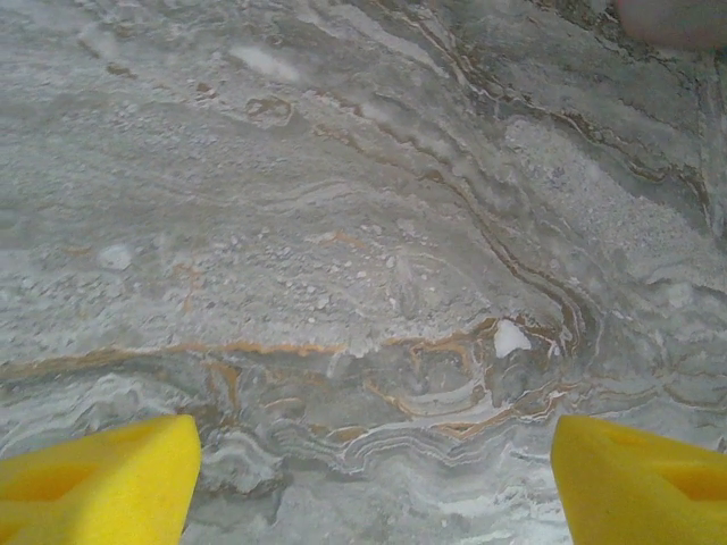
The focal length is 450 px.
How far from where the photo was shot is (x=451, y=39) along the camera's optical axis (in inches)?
10.22

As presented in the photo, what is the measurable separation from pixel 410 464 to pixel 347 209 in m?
0.117

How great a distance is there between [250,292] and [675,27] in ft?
1.267

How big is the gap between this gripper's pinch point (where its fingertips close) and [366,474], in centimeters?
10.2

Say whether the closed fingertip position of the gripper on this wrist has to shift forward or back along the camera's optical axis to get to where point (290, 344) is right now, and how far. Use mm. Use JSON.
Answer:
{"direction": "forward", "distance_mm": 92}

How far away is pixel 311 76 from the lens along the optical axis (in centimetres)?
22.0

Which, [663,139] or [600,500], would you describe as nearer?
[600,500]

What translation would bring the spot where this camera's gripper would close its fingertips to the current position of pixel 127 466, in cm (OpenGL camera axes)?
(-3.9, 0.5, 2.3)

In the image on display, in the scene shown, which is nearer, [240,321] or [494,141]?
[240,321]

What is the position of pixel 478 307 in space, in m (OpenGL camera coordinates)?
(0.054, -0.017, -0.221)

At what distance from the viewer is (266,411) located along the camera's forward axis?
175mm

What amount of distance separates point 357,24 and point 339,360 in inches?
7.01

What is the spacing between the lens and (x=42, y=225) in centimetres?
16.5

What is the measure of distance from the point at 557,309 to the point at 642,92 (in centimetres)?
18.8

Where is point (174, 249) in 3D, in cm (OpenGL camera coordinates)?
(-7.8, 1.0, -17.9)

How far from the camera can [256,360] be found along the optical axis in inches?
7.04

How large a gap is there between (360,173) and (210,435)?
132mm

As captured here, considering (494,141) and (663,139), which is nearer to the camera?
(494,141)

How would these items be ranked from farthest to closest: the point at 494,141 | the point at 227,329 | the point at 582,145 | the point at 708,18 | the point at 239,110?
1. the point at 708,18
2. the point at 582,145
3. the point at 494,141
4. the point at 239,110
5. the point at 227,329

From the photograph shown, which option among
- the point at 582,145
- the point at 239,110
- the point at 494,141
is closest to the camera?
the point at 239,110

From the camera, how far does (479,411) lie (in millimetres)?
207

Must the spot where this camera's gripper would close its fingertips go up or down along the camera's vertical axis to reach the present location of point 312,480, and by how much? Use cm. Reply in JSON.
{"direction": "down", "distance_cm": 4.7}

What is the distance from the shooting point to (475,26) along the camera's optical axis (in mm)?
269

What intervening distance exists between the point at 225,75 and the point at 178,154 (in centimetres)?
4.7

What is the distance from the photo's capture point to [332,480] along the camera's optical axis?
17.8cm

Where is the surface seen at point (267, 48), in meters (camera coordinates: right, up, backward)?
(-0.050, 0.110, -0.216)

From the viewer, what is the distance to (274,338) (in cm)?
18.3
